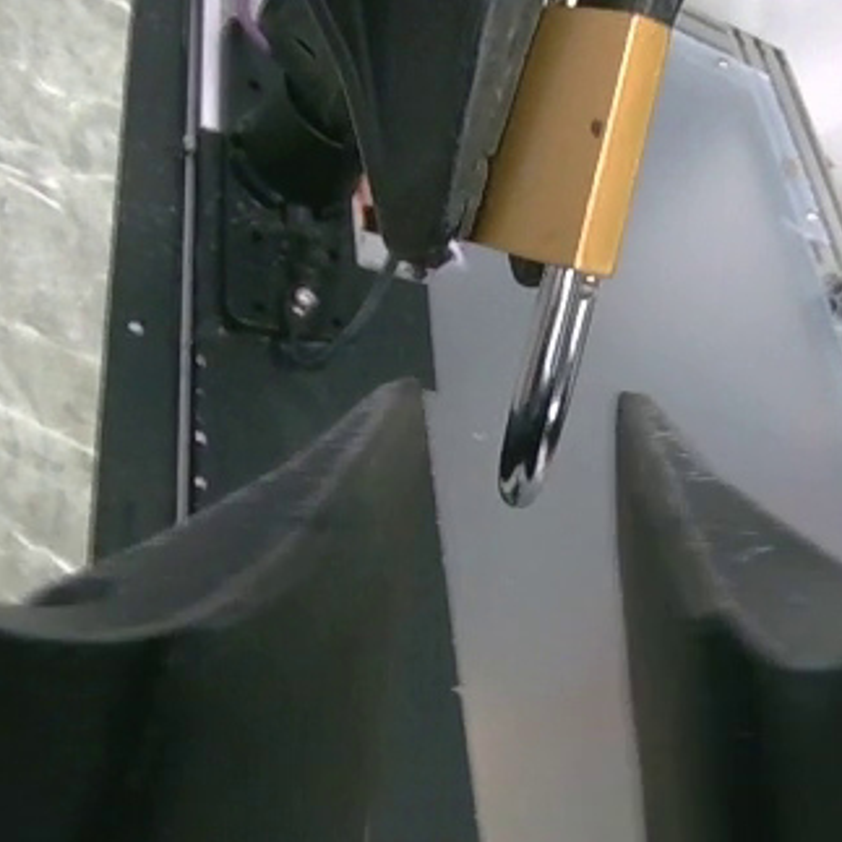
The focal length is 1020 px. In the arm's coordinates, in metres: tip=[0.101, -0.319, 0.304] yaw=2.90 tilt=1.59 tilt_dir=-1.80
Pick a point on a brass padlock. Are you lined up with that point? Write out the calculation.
Brass padlock: at (574, 139)
Going straight down, the gripper lands at: (57, 819)
Offset right in the picture: about -0.018 m (measured parallel to the ground, though from here the point appears right of the landing spot)
Offset up in the picture: about 0.007 m
Picture right, in the arm's axes = (cos(yaw), sin(yaw)) = (cos(2.90), sin(2.90)) = (-0.971, 0.239)
Picture up, in the arm's axes = (-sin(yaw), cos(yaw)) = (-0.239, -0.971)
Move = offset right * picture right + offset up * picture up = -0.018 * (-0.971, 0.239) + 0.007 * (-0.239, -0.971) = (0.016, -0.011) m
New position = tip + move = (0.101, -0.319) + (0.016, -0.011) = (0.117, -0.330) m
Length of the move = sqrt(0.016^2 + (-0.011)^2) = 0.019 m
Lined up (within 0.02 m)? 0.019 < 0.02, so yes
